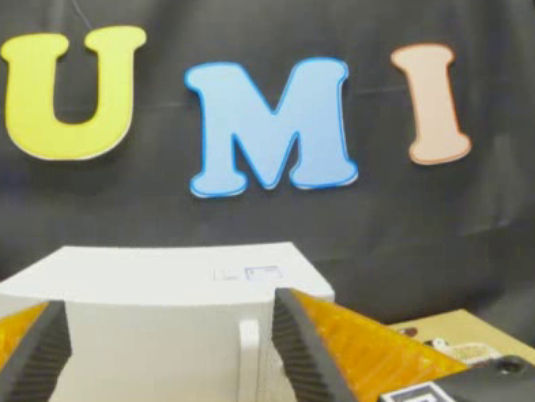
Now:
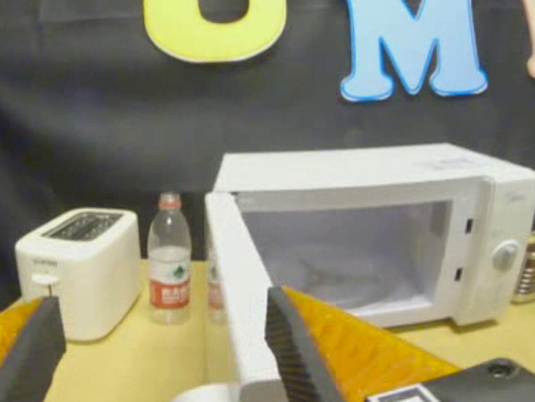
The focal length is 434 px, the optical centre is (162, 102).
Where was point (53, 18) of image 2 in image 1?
out of view
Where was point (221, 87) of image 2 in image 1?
[75, 182]
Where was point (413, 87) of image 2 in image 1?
[269, 183]
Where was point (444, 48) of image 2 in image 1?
[306, 141]
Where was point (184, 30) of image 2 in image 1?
[38, 129]
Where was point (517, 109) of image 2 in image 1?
[397, 196]
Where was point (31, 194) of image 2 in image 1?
out of view
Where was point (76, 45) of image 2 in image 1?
out of view
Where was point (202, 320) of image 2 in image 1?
hidden
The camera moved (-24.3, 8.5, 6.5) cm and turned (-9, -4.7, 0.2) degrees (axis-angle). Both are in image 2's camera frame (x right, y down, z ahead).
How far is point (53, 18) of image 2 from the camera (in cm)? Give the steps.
Match in image 1: out of view, so can't triangulate
Depth ≈ 92.9 cm
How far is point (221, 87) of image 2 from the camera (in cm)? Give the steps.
Match in image 1: (75, 182)
Lens distortion: too large to triangulate
Depth ≈ 87.5 cm
